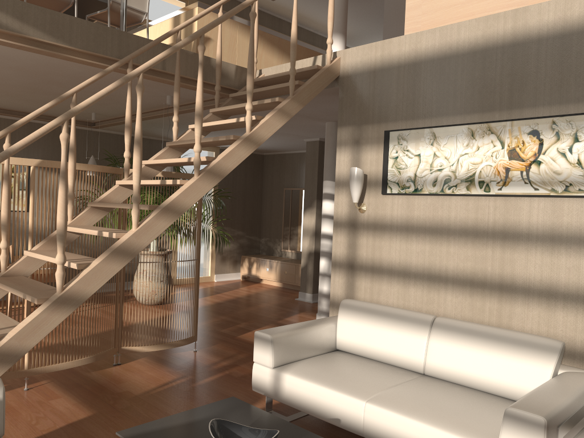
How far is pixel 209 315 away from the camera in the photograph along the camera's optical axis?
6.28 m

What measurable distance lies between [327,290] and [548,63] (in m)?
3.57

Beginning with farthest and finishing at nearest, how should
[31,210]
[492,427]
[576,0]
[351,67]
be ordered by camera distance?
[351,67]
[31,210]
[576,0]
[492,427]

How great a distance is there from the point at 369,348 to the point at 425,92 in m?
1.86

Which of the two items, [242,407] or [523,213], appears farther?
[523,213]

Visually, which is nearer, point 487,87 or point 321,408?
point 321,408

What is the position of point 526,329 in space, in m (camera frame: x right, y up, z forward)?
(1.46, -0.69, 3.15)

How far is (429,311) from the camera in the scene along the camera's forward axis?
142 inches

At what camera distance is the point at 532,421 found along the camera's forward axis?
206cm

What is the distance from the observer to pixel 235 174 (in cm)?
928

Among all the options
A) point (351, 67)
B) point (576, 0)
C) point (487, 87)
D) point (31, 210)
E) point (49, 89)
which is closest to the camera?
point (576, 0)

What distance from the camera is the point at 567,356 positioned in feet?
9.78

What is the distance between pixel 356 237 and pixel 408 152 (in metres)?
0.80

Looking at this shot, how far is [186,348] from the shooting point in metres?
4.81

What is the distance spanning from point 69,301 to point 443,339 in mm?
2135

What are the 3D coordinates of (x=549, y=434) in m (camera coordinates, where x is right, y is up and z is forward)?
(1.04, -0.87, 2.05)

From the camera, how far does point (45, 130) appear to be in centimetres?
258

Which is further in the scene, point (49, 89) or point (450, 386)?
point (49, 89)

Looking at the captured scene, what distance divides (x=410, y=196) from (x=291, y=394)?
5.45 feet

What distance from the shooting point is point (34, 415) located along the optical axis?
3186 mm

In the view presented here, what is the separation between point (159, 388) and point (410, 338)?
1884mm

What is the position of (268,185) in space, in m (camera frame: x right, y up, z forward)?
(-0.44, 0.65, 9.66)

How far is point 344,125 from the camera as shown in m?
4.17
